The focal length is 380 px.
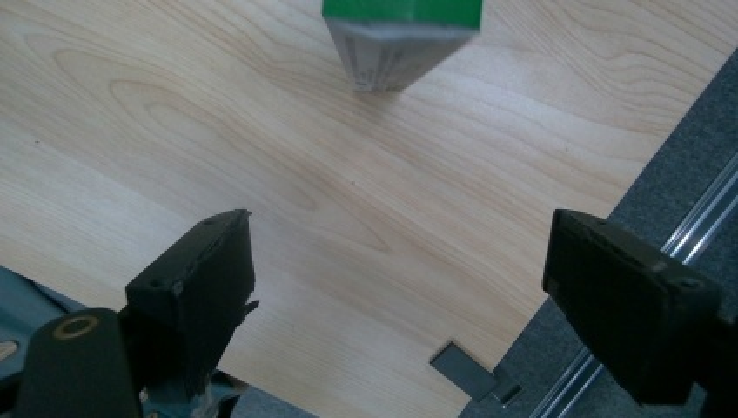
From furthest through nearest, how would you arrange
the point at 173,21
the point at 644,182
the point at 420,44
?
1. the point at 644,182
2. the point at 173,21
3. the point at 420,44

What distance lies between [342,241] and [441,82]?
0.336 ft

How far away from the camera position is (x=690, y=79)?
7.94 inches

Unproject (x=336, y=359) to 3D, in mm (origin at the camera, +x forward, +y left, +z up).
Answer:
(237, 20, -95)

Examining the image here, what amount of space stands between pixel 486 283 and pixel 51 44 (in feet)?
0.88

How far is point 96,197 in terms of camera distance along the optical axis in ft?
0.69

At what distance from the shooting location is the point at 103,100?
0.20 metres

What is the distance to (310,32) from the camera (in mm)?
192

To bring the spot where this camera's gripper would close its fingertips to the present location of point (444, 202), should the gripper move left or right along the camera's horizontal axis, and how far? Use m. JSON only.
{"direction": "right", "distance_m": 0.034}

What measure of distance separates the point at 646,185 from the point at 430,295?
0.88 m

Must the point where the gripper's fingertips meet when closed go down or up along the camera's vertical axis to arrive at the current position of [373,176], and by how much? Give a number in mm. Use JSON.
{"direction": "up", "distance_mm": 24}

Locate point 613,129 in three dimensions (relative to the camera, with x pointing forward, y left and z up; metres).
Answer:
(0.207, -0.135, 0.043)

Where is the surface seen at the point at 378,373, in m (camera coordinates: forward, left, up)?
(0.239, -0.007, -0.105)

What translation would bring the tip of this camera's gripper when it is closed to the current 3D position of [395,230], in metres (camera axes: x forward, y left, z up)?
(0.106, -0.007, -0.006)

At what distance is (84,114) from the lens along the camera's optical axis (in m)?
0.20

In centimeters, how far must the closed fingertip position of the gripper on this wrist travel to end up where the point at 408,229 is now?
10.7

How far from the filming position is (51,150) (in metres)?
0.20

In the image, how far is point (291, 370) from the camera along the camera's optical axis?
0.24 meters

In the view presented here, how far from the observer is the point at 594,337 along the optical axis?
0.08 m

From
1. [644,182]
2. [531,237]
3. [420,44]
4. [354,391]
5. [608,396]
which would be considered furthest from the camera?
[608,396]

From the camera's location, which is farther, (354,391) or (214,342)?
(354,391)

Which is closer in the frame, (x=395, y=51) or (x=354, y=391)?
(x=395, y=51)

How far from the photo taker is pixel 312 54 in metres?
0.20

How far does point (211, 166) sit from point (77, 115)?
0.07 m

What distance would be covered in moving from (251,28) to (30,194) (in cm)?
15.5

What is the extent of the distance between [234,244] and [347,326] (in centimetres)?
16.0
